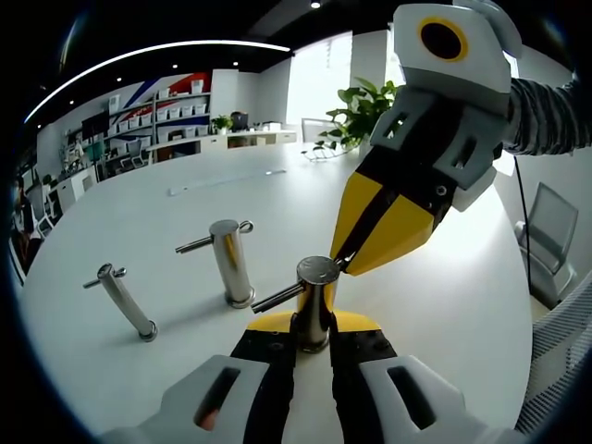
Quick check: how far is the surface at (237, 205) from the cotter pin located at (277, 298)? Looks like 0.249m.
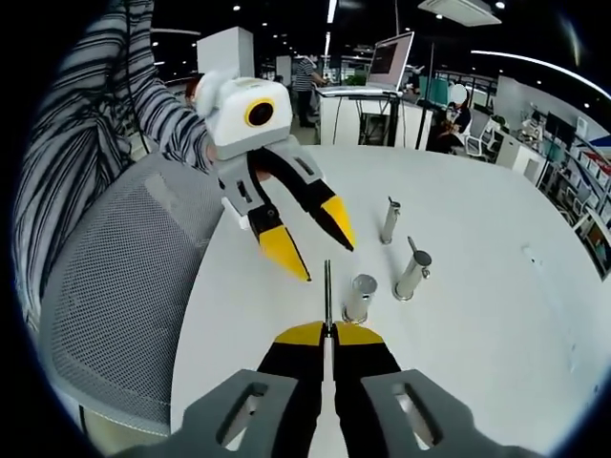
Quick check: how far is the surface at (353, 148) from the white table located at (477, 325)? Looks like 0.524m.
